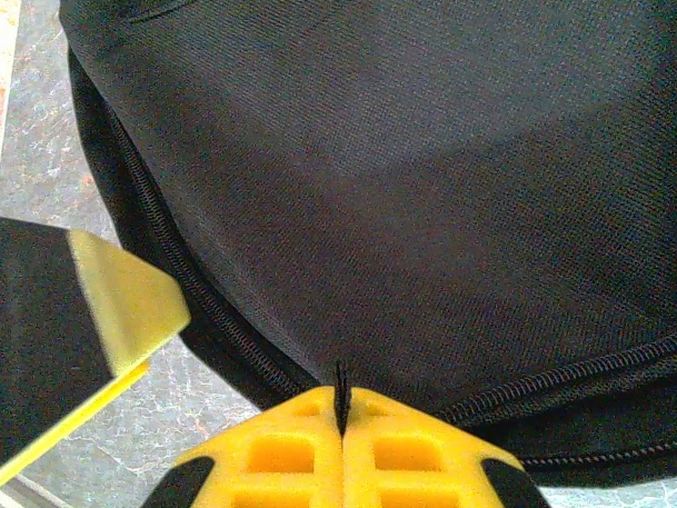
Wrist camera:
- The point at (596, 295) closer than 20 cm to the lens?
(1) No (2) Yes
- 2
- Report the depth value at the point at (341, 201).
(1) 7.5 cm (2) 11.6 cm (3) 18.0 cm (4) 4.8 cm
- 3
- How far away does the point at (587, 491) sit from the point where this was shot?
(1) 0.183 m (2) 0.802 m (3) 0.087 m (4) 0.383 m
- 1
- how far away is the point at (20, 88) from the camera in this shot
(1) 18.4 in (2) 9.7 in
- 1
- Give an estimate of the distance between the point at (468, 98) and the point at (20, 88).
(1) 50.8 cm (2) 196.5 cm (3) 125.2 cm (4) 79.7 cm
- 1
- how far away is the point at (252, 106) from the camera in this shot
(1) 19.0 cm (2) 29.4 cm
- 1
